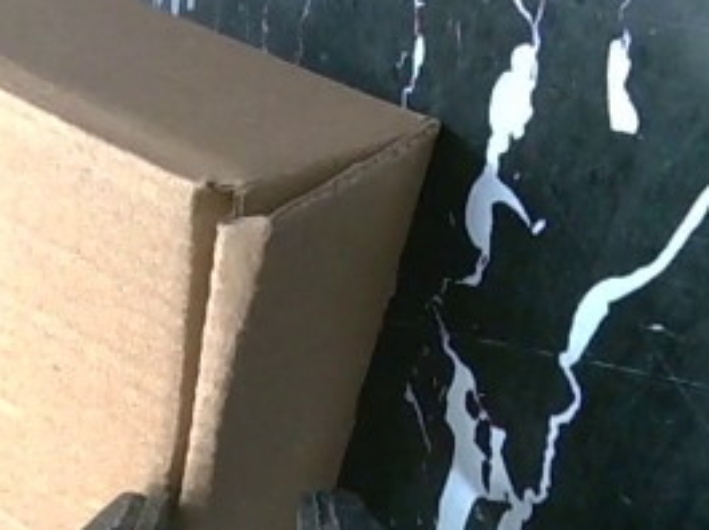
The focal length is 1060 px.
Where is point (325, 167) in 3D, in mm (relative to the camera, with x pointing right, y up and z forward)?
(-4, 12, 135)

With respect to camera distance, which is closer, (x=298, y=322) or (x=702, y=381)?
(x=702, y=381)

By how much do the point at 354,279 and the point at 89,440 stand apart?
0.145ft

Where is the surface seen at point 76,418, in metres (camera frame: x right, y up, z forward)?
(-0.039, -0.022, 0.146)

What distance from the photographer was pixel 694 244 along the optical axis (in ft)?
0.40

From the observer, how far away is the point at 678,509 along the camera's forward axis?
0.12 metres

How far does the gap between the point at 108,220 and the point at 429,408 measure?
62mm

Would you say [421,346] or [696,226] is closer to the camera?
[696,226]

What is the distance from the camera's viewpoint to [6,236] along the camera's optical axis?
0.464ft

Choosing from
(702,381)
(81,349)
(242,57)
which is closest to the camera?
(702,381)

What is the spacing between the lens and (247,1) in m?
0.21

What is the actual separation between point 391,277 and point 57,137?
59 millimetres

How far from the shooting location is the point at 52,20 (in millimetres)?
157

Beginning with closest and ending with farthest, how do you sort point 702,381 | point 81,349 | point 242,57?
point 702,381, point 81,349, point 242,57

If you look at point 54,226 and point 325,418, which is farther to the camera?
point 325,418

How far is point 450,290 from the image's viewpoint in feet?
0.52

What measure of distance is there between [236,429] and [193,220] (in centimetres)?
3.1

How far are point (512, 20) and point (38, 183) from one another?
66 mm

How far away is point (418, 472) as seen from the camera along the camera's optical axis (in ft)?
0.56

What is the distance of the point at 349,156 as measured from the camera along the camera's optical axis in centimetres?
14.0

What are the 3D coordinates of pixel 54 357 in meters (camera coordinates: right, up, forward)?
(-0.042, -0.013, 0.144)

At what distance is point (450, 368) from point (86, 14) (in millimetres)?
77

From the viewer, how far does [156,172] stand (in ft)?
0.40
